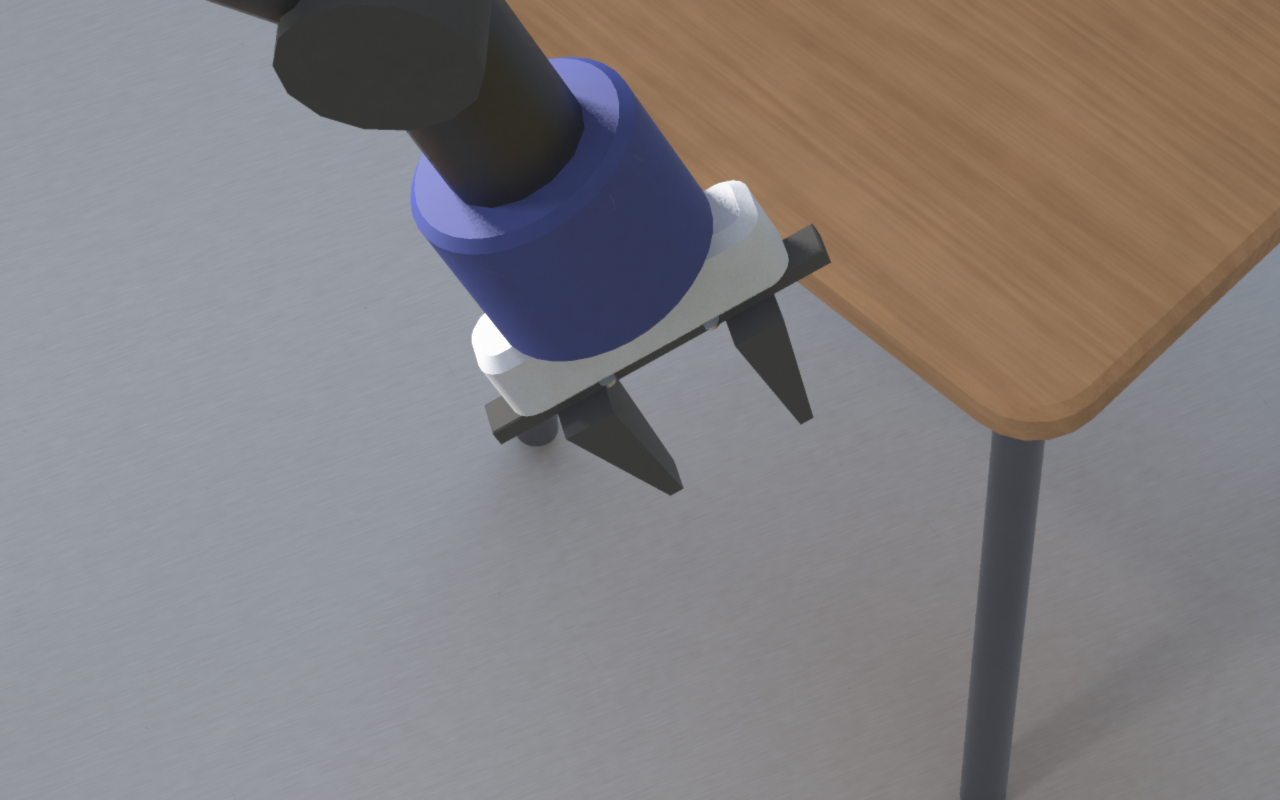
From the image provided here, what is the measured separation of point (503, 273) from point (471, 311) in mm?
1635

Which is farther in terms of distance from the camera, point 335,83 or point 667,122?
point 667,122

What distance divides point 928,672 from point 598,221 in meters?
1.518

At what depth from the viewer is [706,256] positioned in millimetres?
1176

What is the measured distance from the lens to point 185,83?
113.63 inches

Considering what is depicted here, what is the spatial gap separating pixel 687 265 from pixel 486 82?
86mm

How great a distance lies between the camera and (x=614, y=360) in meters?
1.203

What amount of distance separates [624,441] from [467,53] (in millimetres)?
170

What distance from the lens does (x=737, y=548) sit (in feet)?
8.805

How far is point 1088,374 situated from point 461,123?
1114mm

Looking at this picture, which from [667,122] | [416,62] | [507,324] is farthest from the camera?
[667,122]

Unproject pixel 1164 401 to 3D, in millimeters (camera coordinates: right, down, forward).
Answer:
(335, 1, 2734)

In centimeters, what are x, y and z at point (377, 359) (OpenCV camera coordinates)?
(-16.9, -2.6, 276.5)

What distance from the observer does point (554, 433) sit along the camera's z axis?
8.941ft

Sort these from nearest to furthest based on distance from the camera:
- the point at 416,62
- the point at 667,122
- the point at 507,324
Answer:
1. the point at 416,62
2. the point at 507,324
3. the point at 667,122

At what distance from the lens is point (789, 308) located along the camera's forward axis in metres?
2.779

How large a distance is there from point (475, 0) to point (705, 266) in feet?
0.420

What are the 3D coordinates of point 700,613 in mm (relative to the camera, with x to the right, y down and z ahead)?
(38, 133, 2659)

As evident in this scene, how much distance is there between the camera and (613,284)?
3.792 feet

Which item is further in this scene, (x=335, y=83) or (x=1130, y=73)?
(x=1130, y=73)

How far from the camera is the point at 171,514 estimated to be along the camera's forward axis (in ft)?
8.879

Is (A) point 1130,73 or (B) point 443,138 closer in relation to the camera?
(B) point 443,138

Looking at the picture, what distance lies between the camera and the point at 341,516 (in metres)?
2.703
